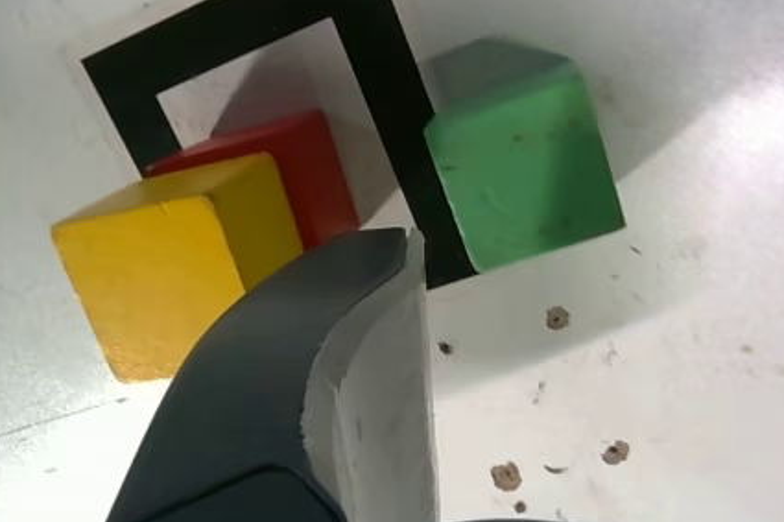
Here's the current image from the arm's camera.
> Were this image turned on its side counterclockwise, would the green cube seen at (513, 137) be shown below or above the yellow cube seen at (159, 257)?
above
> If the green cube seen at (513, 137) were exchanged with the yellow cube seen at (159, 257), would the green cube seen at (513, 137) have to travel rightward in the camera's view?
no
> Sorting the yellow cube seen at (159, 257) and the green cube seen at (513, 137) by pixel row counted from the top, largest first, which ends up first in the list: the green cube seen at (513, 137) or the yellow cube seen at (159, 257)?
the yellow cube
